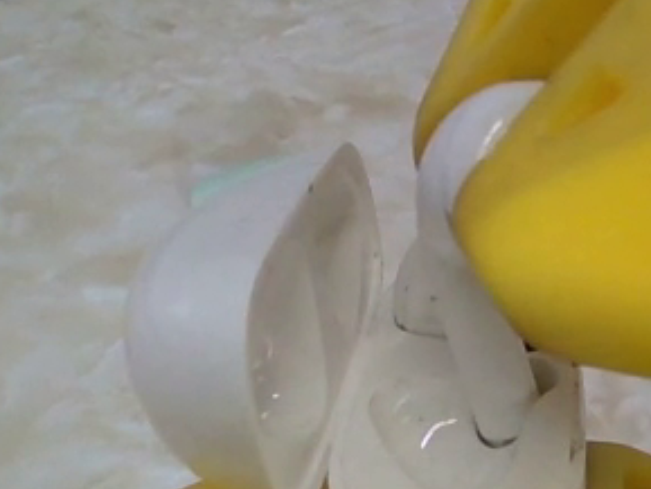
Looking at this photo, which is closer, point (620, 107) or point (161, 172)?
point (620, 107)

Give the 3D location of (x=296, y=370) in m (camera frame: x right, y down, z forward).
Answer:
(-0.002, 0.010, 0.073)

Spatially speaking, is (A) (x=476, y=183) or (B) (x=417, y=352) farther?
(B) (x=417, y=352)

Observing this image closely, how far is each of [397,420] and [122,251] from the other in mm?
307

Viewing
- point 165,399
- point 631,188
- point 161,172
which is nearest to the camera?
point 631,188

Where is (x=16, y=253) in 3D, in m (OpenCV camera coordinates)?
(-0.118, 0.003, 0.365)

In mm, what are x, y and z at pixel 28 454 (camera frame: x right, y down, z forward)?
(-89, 63, 294)

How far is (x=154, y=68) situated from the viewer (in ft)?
1.582

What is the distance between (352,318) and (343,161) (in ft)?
0.057

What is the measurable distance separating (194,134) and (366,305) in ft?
1.167

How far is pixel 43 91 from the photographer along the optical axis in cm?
45.8

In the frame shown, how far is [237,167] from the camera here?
0.414 m

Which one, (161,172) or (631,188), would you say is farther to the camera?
(161,172)

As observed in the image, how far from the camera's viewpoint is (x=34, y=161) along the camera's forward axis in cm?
41.3

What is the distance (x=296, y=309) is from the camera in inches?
3.00

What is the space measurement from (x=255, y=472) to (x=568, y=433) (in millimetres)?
24

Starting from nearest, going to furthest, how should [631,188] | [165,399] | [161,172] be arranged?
[631,188], [165,399], [161,172]

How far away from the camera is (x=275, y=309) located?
0.072 metres

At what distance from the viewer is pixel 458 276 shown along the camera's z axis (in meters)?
0.070

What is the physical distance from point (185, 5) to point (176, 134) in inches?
5.56

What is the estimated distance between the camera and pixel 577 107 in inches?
2.15

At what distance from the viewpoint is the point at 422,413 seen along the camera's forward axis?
0.074 meters
